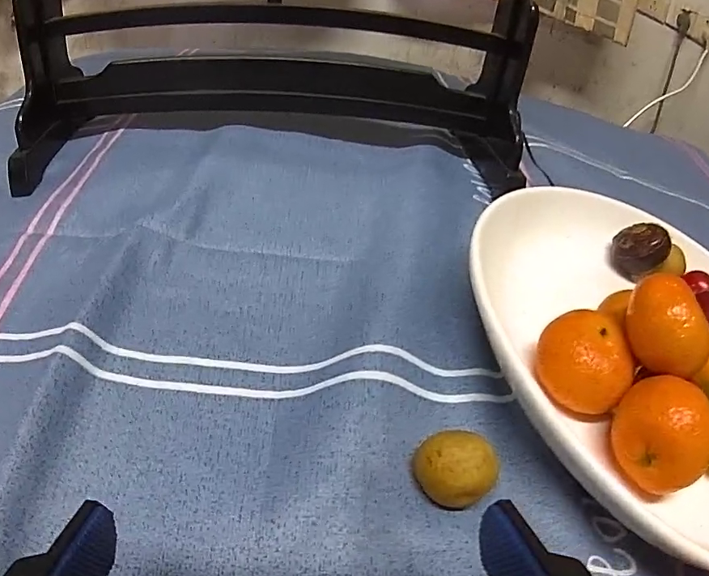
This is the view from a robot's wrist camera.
Query: Estimate depth: the blue striped tablecloth at (224, 293).
Result: approx. 8.8 in
Query: Distance of the black wooden screen stand at (269, 86) from the lens?
Result: approx. 13.2 in
Query: At what distance from the camera does the small dull-yellow round fruit at (456, 470) appear?
Result: approx. 5.9 in
Query: Determine the distance from point (556, 69) to point (167, 38).
Result: approx. 32.4 in
